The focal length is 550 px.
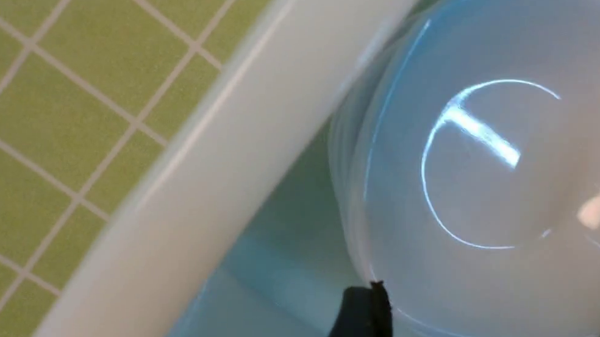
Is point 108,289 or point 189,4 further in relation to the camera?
point 189,4

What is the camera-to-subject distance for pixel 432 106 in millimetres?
202

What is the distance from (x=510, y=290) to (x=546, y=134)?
2.44 inches

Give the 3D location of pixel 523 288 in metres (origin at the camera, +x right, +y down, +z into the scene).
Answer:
(0.087, 0.047, 0.208)

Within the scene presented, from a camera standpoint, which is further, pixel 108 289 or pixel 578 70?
pixel 578 70

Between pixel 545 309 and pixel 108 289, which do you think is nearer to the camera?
pixel 108 289

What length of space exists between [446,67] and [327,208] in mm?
89

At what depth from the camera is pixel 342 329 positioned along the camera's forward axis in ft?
0.308

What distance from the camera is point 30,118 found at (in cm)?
23.3

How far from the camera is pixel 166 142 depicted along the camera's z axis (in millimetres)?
241

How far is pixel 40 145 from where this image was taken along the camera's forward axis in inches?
9.25

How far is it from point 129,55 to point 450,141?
134 millimetres

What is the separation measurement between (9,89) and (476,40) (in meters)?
0.181

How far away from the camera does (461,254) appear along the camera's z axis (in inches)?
8.31

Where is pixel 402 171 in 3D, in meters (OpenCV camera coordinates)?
(0.038, 0.001, 0.204)

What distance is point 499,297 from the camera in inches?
8.12

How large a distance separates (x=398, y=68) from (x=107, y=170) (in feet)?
0.429

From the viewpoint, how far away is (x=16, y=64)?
22.9 cm

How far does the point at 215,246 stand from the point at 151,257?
0.038 ft

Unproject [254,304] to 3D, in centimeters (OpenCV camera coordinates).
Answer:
(-2.1, 6.3, 25.6)

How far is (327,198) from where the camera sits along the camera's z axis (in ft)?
0.831
